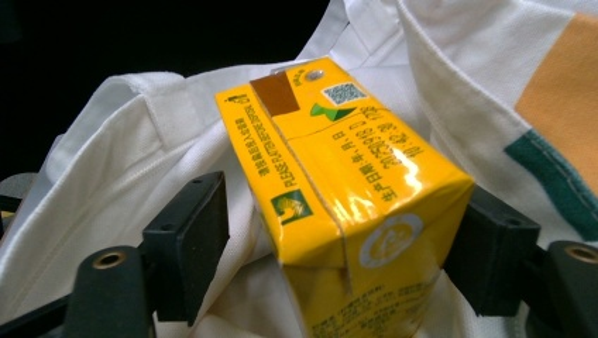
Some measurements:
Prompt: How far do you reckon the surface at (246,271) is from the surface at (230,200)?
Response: approximately 0.042 metres

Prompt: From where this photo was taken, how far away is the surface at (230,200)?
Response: approximately 0.147 metres

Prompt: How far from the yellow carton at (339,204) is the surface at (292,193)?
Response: approximately 0.009 metres

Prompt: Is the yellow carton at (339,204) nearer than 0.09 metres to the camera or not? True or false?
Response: true

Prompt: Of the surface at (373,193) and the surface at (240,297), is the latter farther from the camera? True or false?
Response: true

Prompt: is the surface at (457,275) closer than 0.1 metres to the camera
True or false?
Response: true

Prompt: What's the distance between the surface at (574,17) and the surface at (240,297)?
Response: approximately 0.179 metres

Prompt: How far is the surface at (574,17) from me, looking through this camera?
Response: approximately 0.109 metres

